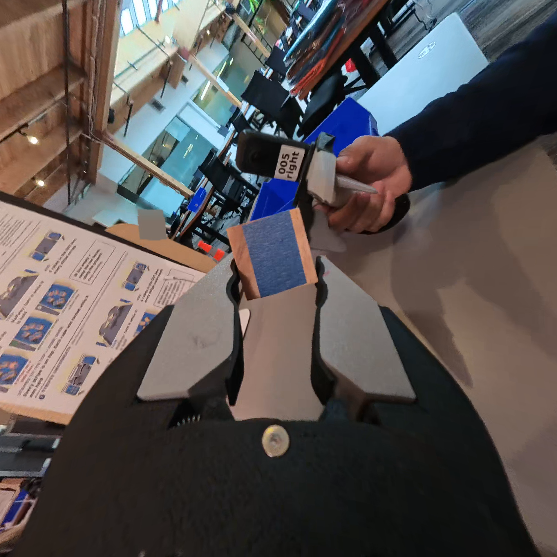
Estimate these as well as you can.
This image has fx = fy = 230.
Measured from the camera, point (4, 90) is 322 centimeters away.
Measured from the camera, point (436, 289) is 26 centimeters away.
Measured from the camera, point (225, 456) is 5 centimeters away.
Measured from the camera, point (441, 50) is 47 centimeters away.
